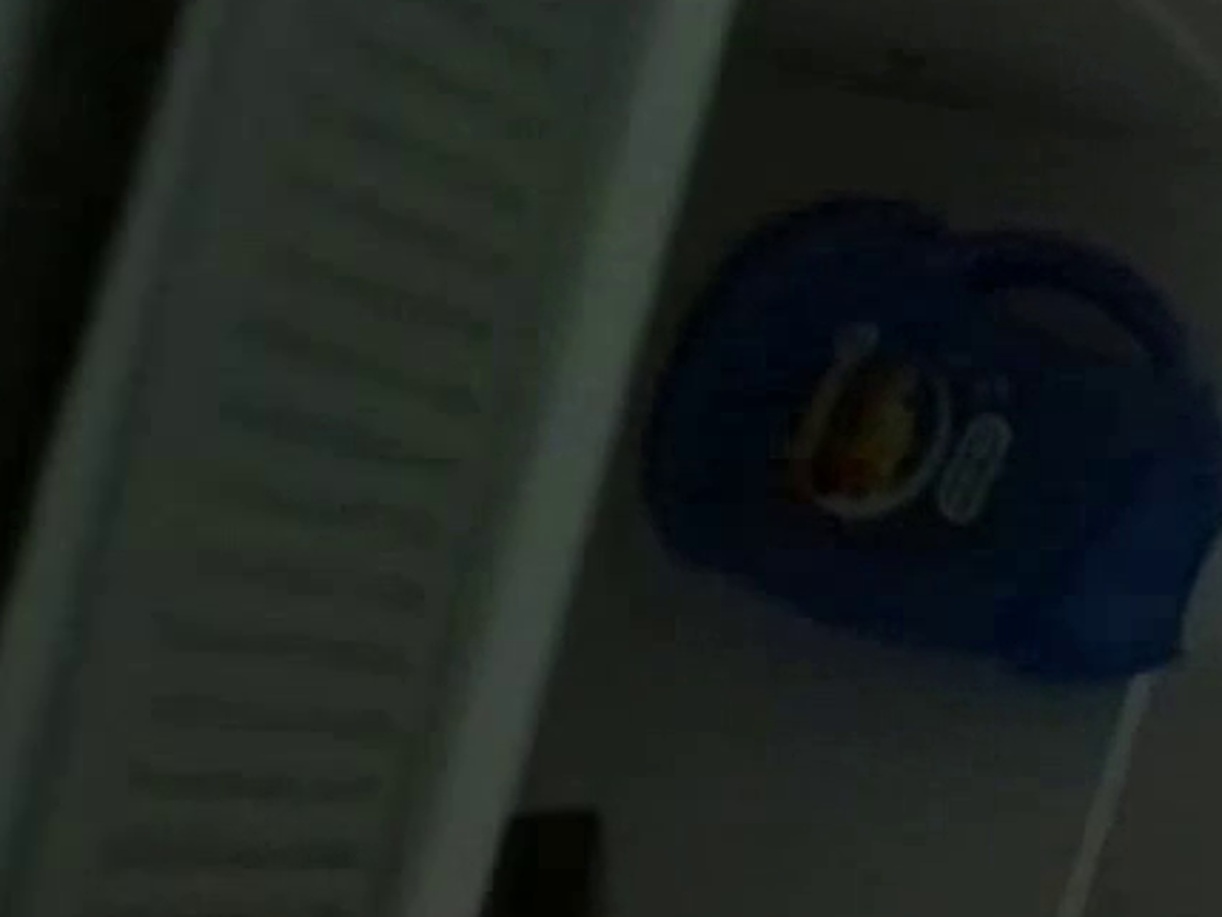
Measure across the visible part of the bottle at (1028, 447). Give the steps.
Physical size: about 7.1 cm
Endpoints: (979, 654), (1078, 244)
Size in pixels = sqrt((1078 - 979)^2 + (654 - 244)^2) = 422 px
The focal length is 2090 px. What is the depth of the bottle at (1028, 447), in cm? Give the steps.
Depth = focal length * physical size / size in pixels = 2090 * 7.1 / 422 = 35.2 cm
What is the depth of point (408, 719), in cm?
18.8
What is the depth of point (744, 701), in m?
0.39
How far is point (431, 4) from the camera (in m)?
0.17
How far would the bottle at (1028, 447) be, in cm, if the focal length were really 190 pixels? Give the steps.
Depth = focal length * physical size / size in pixels = 190 * 7.1 / 422 = 3.2 cm
